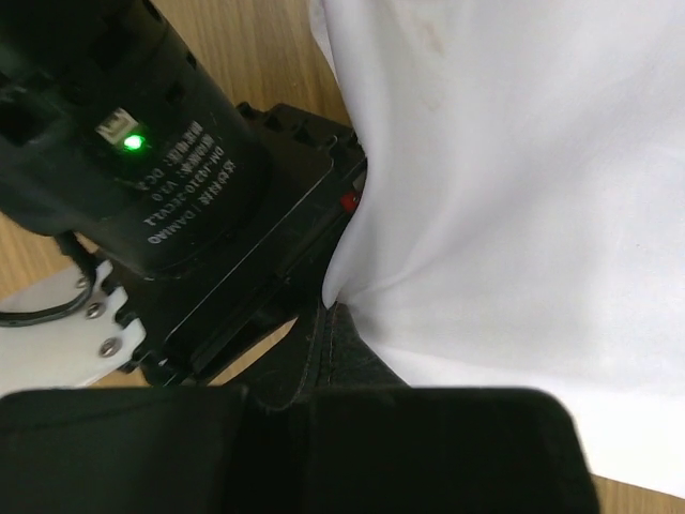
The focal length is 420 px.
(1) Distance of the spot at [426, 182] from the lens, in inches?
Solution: about 7.1 inches
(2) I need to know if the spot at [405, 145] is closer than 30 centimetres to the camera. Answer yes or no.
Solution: yes
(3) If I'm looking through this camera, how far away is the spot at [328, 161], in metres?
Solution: about 0.121 metres
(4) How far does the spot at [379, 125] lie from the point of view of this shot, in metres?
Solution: about 0.174 metres
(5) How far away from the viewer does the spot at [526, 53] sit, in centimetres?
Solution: about 16.8 centimetres
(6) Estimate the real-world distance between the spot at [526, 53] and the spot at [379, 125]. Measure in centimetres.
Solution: about 6.6 centimetres
